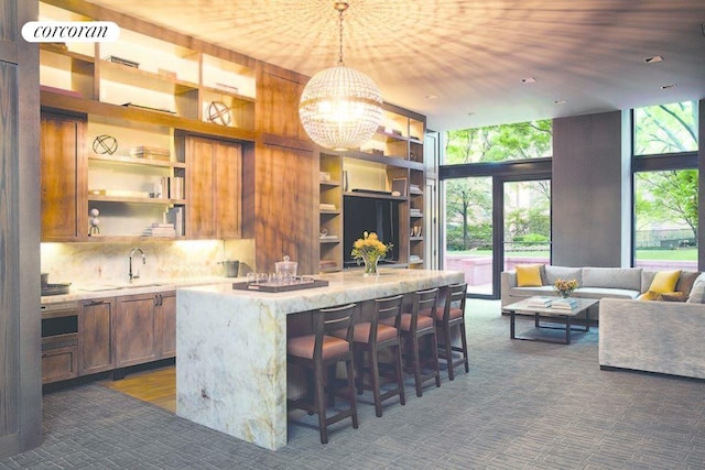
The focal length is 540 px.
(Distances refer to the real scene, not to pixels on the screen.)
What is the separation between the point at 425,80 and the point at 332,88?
10.1ft

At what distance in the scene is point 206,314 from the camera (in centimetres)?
375

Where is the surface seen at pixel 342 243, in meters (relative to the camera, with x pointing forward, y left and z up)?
(7.45, 0.14, -0.12)

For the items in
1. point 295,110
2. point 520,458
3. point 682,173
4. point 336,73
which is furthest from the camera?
point 682,173

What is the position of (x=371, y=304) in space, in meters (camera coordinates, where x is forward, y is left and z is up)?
(4.62, -0.17, -0.60)

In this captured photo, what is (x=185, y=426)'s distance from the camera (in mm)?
3795

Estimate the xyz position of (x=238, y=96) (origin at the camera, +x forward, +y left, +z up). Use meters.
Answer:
(5.98, 1.27, 1.54)

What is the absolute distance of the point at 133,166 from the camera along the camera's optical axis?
18.2 feet

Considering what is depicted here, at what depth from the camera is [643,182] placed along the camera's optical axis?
359 inches

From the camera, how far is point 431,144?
9836mm

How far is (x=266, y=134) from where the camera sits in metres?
6.25

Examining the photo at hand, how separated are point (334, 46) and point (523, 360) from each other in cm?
391

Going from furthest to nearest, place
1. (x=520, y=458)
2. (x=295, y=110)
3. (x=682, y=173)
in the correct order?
1. (x=682, y=173)
2. (x=295, y=110)
3. (x=520, y=458)

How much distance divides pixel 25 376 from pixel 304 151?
4.17 metres

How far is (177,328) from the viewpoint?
3.97 metres

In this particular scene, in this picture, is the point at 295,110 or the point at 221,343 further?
the point at 295,110

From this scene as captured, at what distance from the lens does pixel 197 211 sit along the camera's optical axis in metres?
5.73

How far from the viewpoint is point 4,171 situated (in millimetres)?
3355

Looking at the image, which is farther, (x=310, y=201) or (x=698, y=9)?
(x=310, y=201)

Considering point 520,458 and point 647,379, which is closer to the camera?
point 520,458

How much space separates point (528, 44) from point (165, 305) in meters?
4.56

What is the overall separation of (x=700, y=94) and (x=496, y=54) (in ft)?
12.5

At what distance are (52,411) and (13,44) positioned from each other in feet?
8.72
